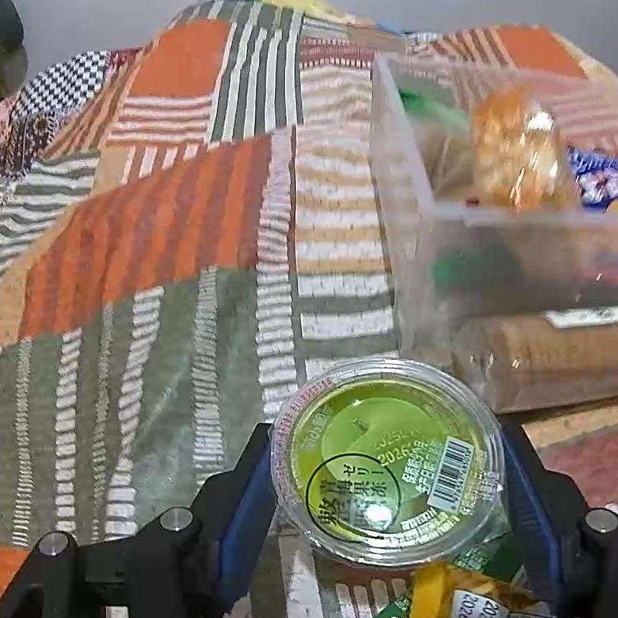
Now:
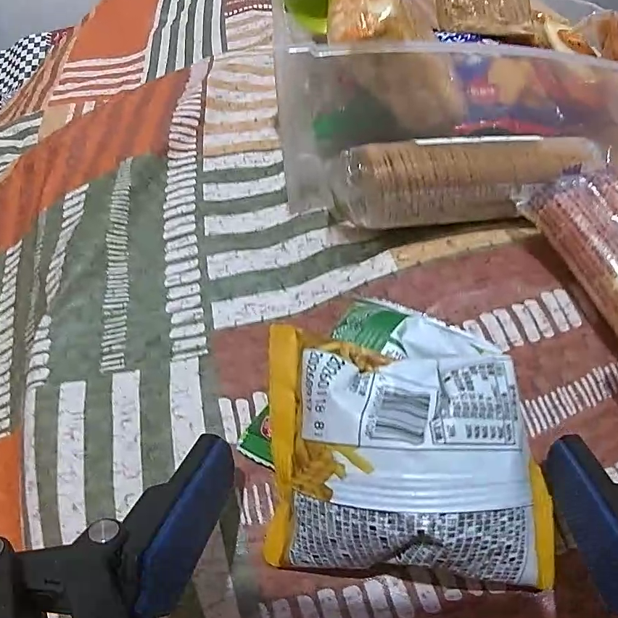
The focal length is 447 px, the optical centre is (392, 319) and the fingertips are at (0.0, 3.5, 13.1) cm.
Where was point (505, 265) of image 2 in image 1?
out of view
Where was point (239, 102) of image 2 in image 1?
[331, 200]
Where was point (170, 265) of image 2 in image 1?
[269, 419]
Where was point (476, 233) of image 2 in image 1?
[592, 412]
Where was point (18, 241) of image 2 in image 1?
[77, 329]
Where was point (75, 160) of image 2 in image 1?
[144, 243]
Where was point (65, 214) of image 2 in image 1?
[136, 320]
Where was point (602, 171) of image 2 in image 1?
out of view
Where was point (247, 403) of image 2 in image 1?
[366, 591]
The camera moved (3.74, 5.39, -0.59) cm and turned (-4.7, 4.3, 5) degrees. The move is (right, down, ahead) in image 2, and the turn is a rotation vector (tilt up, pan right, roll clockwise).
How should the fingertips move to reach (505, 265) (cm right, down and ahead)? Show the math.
Same point in image 1: out of view, so can't triangulate
Depth by eye ≈ 17.2 cm
Right of the camera ≈ 4.5 cm
Down from the camera ≈ -2.1 cm
Offset = (right, down, depth) − fingertips = (4.5, -2.1, 17.2) − (0.0, 3.5, 13.1) = (4.5, -5.6, 4.1) cm
Would the fingertips close on that exact spot? no
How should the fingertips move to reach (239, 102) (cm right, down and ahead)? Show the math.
Same point in image 1: (331, 200)
Lens distortion: too large to triangulate
Depth by eye ≈ 25.3 cm
Right of the camera ≈ -9.9 cm
Down from the camera ≈ -14.0 cm
Offset = (right, down, depth) − fingertips = (-9.9, -14.0, 25.3) − (0.0, 3.5, 13.1) = (-9.9, -17.5, 12.2) cm
Would the fingertips close on that exact spot? no
